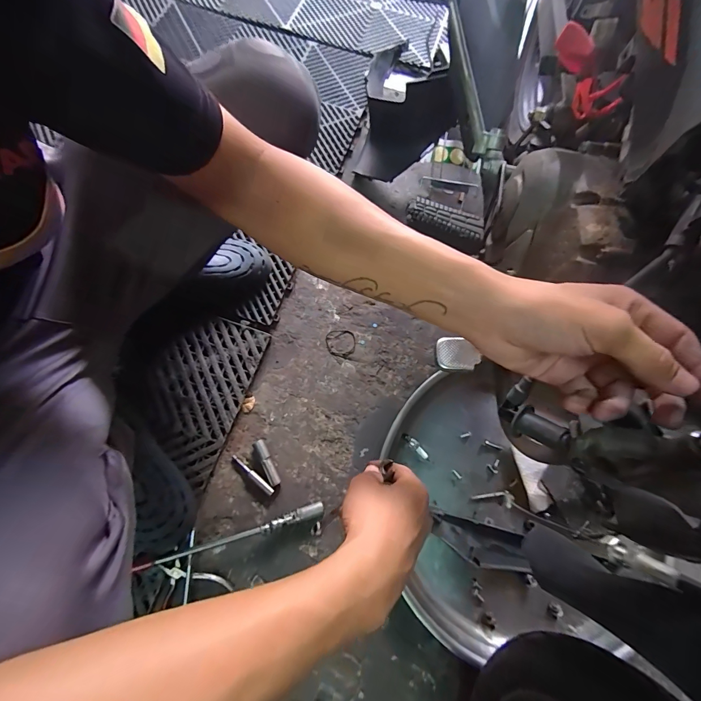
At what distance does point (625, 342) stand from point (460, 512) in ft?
1.565

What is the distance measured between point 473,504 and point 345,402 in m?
0.278

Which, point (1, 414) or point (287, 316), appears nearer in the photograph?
point (1, 414)

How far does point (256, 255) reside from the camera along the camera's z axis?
2.185 ft

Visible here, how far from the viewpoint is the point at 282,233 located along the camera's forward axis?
30.7 centimetres

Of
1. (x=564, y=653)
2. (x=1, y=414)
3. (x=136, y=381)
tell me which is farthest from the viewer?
(x=136, y=381)

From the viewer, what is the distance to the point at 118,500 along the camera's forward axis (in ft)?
0.935

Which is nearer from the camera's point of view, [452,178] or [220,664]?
[220,664]

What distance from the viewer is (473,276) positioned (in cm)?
24.9

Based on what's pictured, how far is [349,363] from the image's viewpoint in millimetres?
668

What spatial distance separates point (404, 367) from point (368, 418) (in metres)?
0.119

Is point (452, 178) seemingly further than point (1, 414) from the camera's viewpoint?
Yes

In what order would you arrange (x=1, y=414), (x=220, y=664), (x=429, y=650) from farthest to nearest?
(x=429, y=650)
(x=1, y=414)
(x=220, y=664)

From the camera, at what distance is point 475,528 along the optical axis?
0.584 meters

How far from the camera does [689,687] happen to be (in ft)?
0.671

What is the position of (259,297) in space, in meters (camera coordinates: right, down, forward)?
(-0.176, -0.102, 0.678)

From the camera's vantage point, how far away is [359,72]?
0.910 meters

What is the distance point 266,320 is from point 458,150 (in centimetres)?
57.8

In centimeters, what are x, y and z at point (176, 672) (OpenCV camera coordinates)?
(-8.3, 15.5, 16.9)

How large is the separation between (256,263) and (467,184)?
50.9cm

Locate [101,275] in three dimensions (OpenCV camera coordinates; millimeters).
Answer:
(-279, -84, 394)

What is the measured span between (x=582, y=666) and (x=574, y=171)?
46.8 centimetres

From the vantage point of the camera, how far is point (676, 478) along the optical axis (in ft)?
0.811
